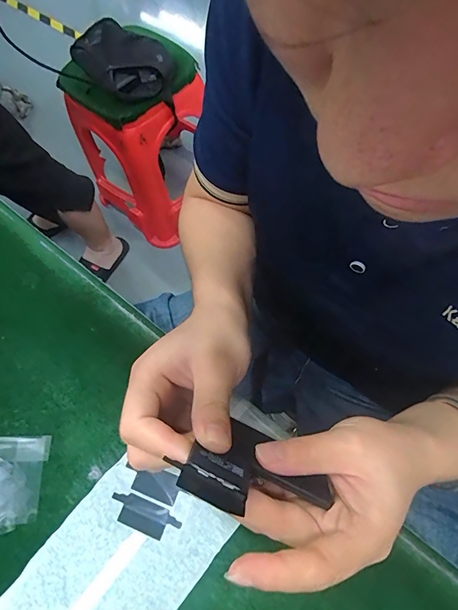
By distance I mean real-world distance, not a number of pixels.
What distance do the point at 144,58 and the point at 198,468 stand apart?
938 millimetres

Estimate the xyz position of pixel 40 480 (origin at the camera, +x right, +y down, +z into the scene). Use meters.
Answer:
(-0.134, 0.125, 0.275)

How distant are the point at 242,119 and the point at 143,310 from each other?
0.361m

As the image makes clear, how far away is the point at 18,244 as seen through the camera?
0.358m

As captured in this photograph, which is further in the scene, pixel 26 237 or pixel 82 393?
pixel 26 237

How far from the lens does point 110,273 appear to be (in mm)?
1188

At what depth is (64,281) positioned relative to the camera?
34.2 cm

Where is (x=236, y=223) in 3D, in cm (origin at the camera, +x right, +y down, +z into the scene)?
(0.7, -7.5, 35.4)

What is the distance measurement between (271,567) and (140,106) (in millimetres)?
923

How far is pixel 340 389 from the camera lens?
469 millimetres

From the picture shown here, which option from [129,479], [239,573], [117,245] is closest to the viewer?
[239,573]

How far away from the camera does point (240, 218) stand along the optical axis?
0.361 meters

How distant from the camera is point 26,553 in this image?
0.256 meters

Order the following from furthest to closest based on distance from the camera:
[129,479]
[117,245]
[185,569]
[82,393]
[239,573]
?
1. [117,245]
2. [82,393]
3. [129,479]
4. [185,569]
5. [239,573]

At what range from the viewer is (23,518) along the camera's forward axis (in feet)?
0.869

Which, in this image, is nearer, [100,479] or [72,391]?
[100,479]

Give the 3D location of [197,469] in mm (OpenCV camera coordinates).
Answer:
(-14, 75, 176)

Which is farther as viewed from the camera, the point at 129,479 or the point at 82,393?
the point at 82,393

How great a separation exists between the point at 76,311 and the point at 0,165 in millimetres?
549

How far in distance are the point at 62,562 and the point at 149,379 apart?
15.0 cm

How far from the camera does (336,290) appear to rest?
1.046 ft

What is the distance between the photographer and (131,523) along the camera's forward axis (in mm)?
260

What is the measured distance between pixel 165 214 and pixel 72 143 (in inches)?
29.82
